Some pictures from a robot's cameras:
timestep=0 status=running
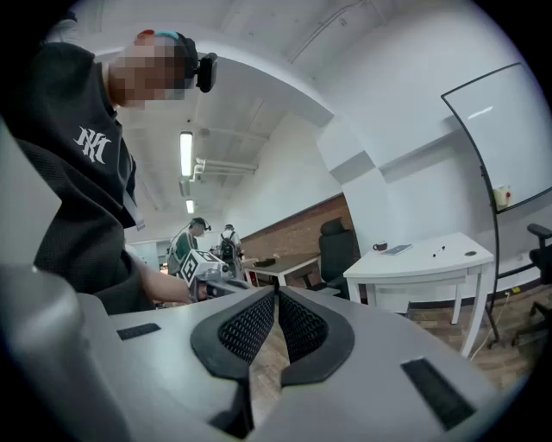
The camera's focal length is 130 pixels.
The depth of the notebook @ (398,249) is 0.76m.
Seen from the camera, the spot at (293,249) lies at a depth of 2.22m.
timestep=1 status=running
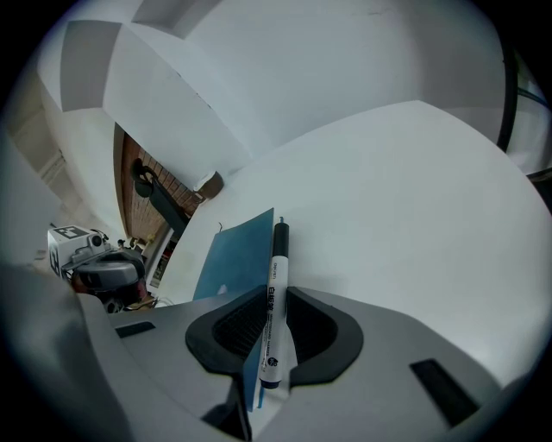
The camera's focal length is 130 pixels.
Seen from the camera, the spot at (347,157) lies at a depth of 0.17m.
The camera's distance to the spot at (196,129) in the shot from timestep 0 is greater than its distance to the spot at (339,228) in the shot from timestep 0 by 0.29m.
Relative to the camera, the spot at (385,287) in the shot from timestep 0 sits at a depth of 0.56m.
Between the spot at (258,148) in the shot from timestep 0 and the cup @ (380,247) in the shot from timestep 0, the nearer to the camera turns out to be the cup @ (380,247) in the shot from timestep 0.
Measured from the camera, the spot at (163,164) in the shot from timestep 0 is 2.28m away.
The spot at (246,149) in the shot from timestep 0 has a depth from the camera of 2.46m.
